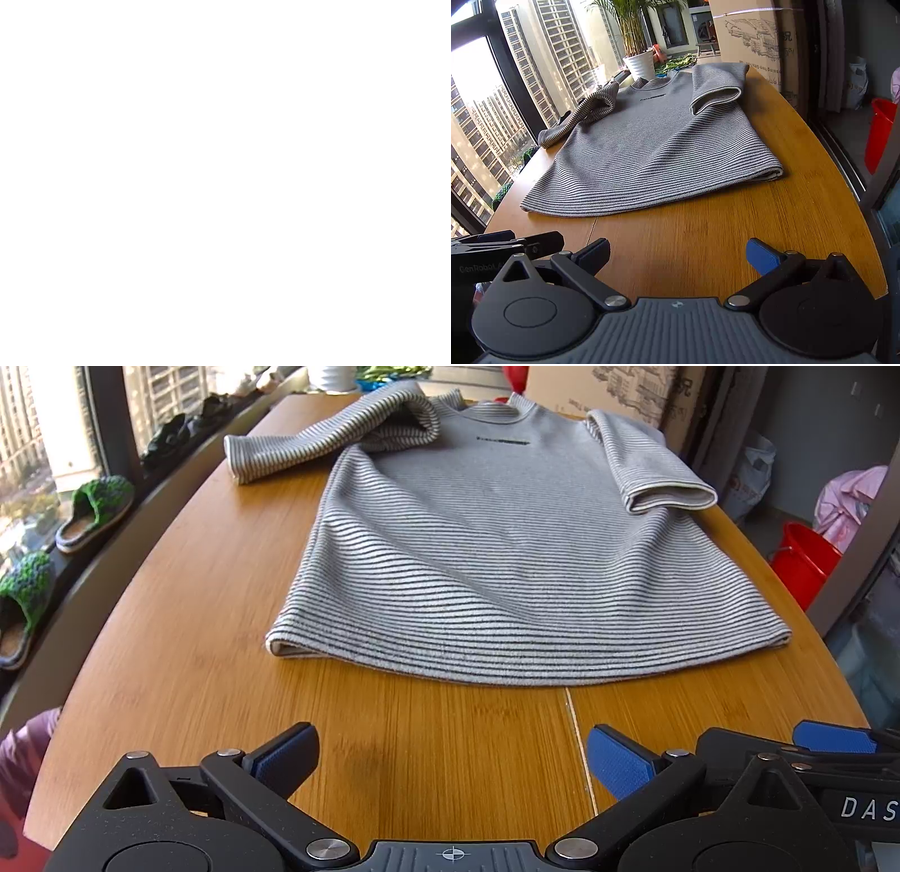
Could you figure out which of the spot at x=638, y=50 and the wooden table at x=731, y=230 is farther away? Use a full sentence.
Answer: In terms of distance to the camera, between the spot at x=638, y=50 and the wooden table at x=731, y=230 the larger belongs to the spot at x=638, y=50.
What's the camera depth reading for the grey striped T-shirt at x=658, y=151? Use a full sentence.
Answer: From where the picture was taken, the grey striped T-shirt at x=658, y=151 is about 24.6 cm away.
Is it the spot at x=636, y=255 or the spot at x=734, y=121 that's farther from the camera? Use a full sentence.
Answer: Of the spot at x=636, y=255 and the spot at x=734, y=121, the more remote from the camera is the spot at x=734, y=121.
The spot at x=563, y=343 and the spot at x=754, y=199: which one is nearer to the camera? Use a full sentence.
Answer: From the camera's viewpoint, the closer of the spot at x=563, y=343 and the spot at x=754, y=199 is the spot at x=563, y=343.
